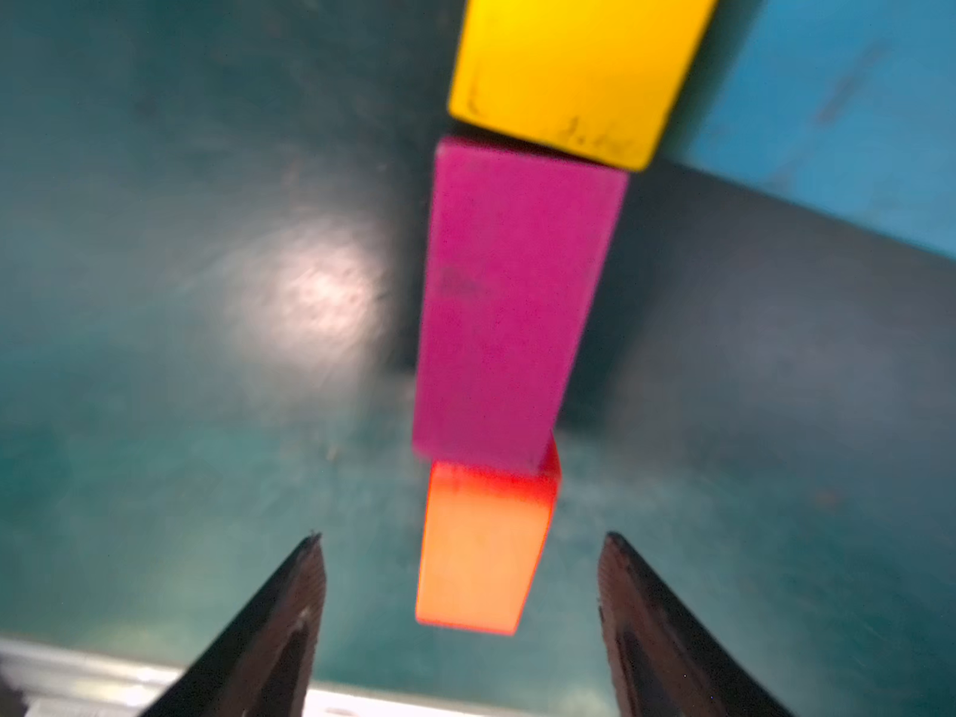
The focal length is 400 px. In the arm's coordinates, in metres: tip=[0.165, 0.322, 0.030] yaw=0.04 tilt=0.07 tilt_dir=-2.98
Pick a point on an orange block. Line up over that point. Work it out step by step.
Orange block: at (490, 509)
Going straight down, the gripper lands at: (456, 535)
Error right in the picture ≈ 0.007 m
Error up in the picture ≈ 0.009 m
Picture right, in the arm's axes = (cos(yaw), sin(yaw)) = (cos(0.04), sin(0.04)) = (0.999, 0.040)
Picture up, in the arm's axes = (-sin(yaw), cos(yaw)) = (-0.040, 0.999)
Move = error right * picture right + error up * picture up = 0.007 * (0.999, 0.040) + 0.009 * (-0.040, 0.999) = (0.007, 0.009) m
Target = tip + move = (0.165, 0.322) + (0.007, 0.009) = (0.172, 0.331) m
Length of the move = sqrt(0.007^2 + 0.009^2) = 0.011 m
Lined up before moving (within 0.02 m)? 0.011 < 0.02, so yes
